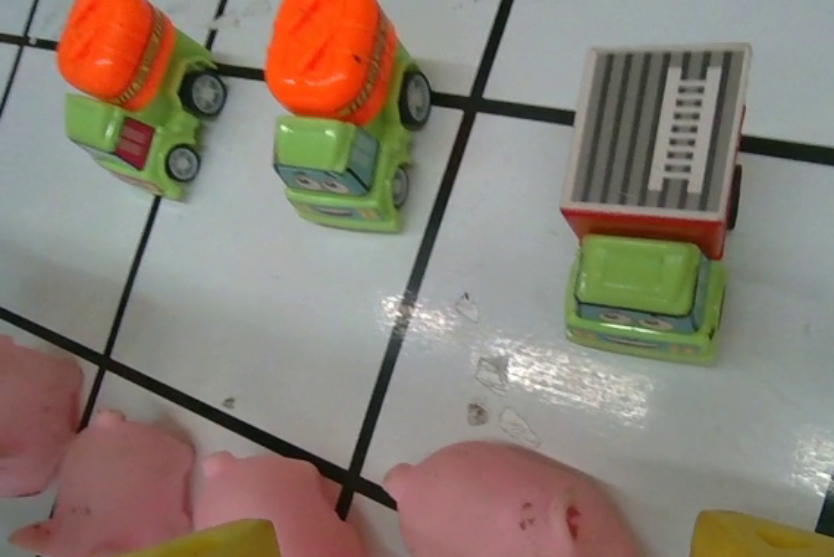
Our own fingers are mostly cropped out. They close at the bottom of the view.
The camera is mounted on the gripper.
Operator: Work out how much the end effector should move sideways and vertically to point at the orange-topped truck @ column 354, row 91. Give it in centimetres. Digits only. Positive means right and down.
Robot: [-2.7, -6.3]
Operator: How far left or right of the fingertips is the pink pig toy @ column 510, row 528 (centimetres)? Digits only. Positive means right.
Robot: 0.6
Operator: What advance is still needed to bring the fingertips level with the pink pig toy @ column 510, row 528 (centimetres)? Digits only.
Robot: 1.3
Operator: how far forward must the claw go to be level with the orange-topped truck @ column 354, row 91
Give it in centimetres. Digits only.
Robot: 6.5
